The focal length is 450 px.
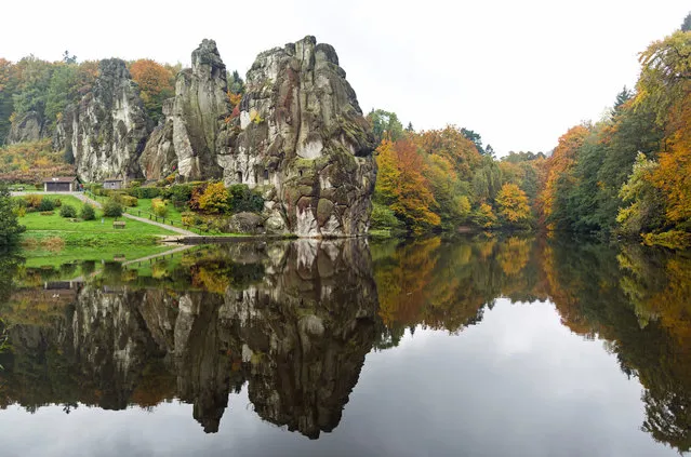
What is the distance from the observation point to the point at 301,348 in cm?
1104

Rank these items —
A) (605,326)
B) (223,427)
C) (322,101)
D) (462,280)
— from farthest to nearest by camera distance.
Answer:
1. (322,101)
2. (462,280)
3. (605,326)
4. (223,427)

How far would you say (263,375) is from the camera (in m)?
9.41

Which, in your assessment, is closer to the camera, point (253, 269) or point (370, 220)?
point (253, 269)

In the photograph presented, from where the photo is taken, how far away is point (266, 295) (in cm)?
1766

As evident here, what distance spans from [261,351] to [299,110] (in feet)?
179

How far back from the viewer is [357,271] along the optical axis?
81.7 ft

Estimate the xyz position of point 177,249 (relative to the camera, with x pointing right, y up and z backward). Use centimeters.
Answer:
(-1502, -184, -4022)

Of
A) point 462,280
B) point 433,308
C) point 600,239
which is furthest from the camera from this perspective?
point 600,239

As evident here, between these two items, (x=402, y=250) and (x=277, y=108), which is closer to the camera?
(x=402, y=250)

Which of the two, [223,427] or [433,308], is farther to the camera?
[433,308]

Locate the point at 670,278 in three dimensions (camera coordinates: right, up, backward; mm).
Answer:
(15273, -2334, -21062)

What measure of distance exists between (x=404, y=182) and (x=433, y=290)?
50.7 meters

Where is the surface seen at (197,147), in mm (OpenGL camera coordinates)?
(-23557, 12896, -71375)

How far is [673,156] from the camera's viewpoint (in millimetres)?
34625

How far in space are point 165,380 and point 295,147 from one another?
52.7 metres

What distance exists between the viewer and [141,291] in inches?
734

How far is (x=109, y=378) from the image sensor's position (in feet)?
31.3

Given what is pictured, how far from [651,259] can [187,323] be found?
95.5ft

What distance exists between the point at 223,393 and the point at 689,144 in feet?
127

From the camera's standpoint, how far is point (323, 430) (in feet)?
24.1

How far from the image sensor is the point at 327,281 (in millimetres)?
21391

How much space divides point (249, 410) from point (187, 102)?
72542mm
